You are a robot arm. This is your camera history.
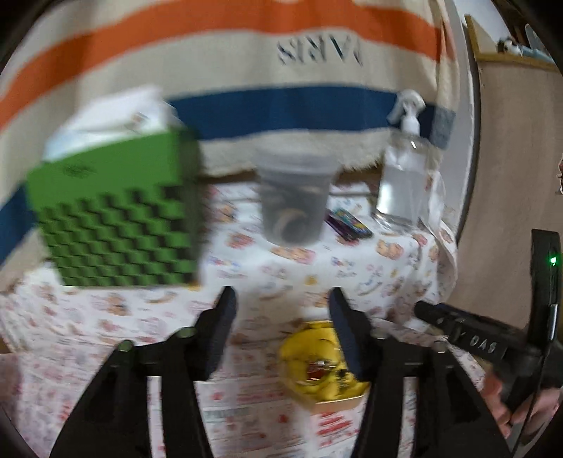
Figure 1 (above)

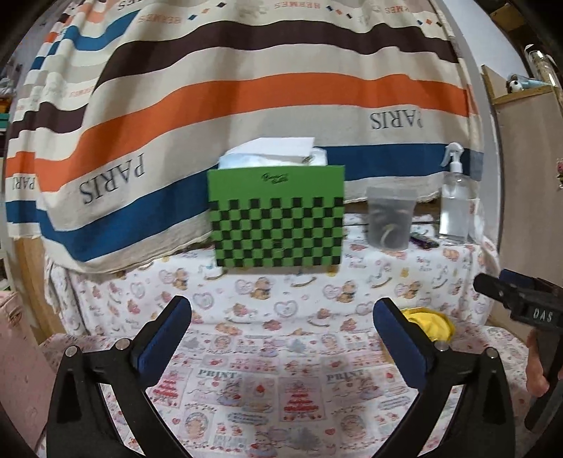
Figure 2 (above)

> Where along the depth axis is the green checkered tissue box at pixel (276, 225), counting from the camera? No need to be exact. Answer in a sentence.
It's about 28cm away.
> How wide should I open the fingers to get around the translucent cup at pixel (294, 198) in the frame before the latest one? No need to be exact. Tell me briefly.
Around 8cm, I'd say.
